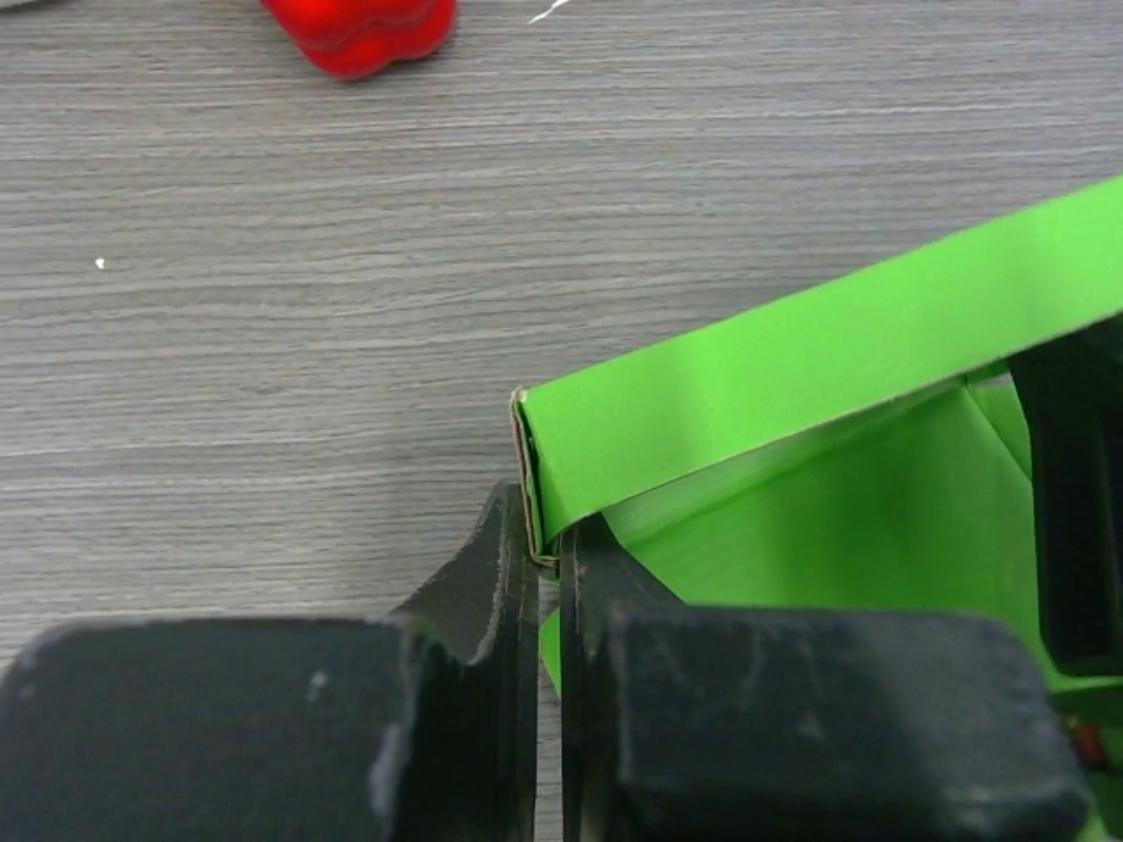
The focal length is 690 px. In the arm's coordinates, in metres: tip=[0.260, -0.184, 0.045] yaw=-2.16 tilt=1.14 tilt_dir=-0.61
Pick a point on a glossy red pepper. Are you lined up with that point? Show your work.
Glossy red pepper: pixel (348, 35)
Going straight down, the gripper lands at: (547, 509)
Offset right in the image ≈ -0.053 m
Offset up in the image ≈ 0.127 m
Image right, in the arm's axes = (cos(yaw), sin(yaw)) = (cos(-2.16), sin(-2.16)) = (-0.556, -0.831)
Image up, in the arm's axes = (-sin(yaw), cos(yaw)) = (0.831, -0.556)
Move = offset right × image right + offset up × image up = -0.053 × (-0.556, -0.831) + 0.127 × (0.831, -0.556) = (0.135, -0.027) m
New position = tip + move = (0.260, -0.184) + (0.135, -0.027) = (0.395, -0.211) m
Distance to move = √(0.135² + (-0.027)²) = 0.138 m
Lined up (within 0.02 m)? 0.138 ≥ 0.02, so no
